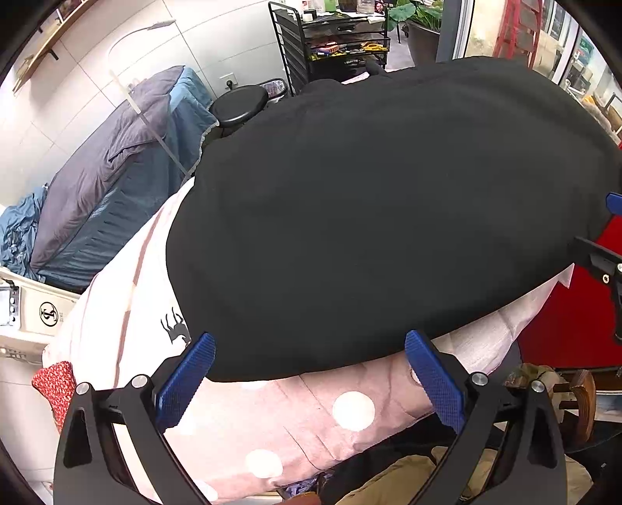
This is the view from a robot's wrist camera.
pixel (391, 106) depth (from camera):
19.5 cm.
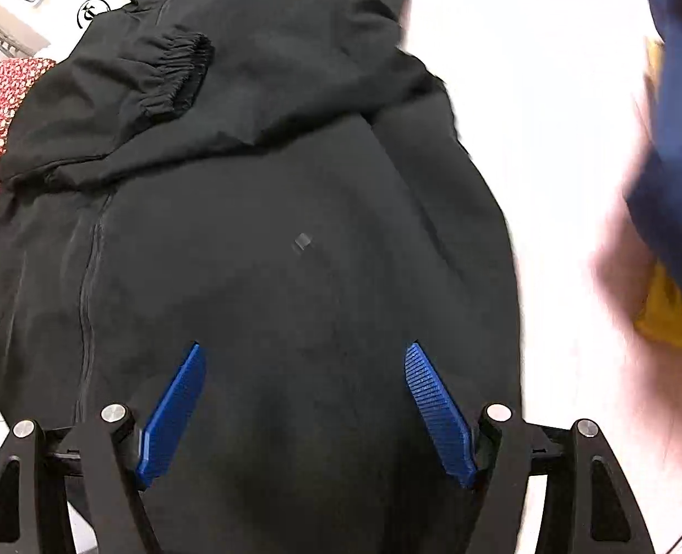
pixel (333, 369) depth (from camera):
16.8 cm.
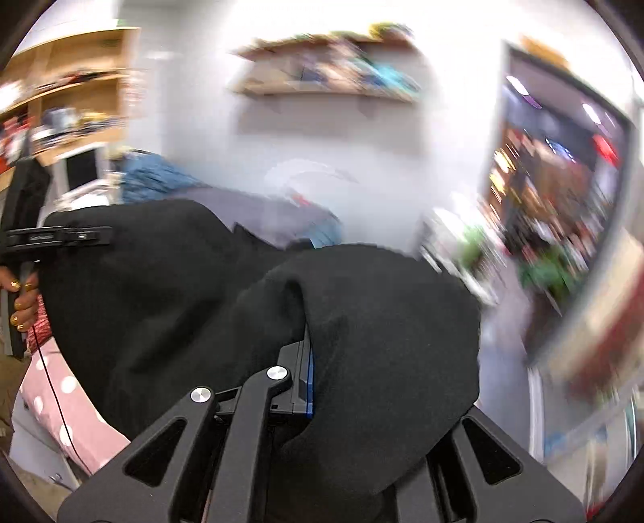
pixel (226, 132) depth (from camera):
165.9 cm.
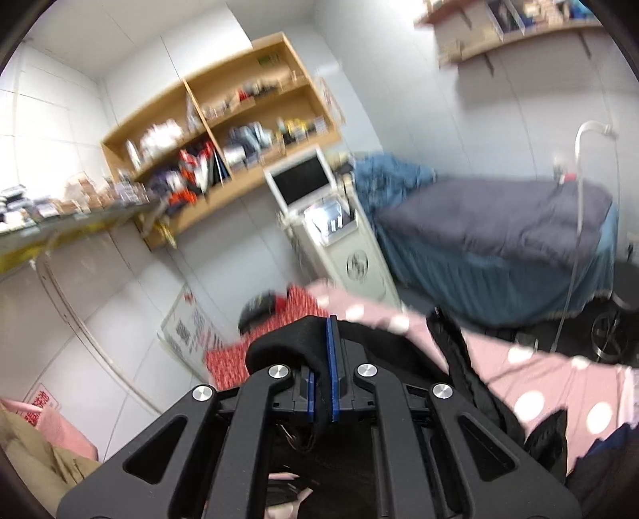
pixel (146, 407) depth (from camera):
68.0 cm.
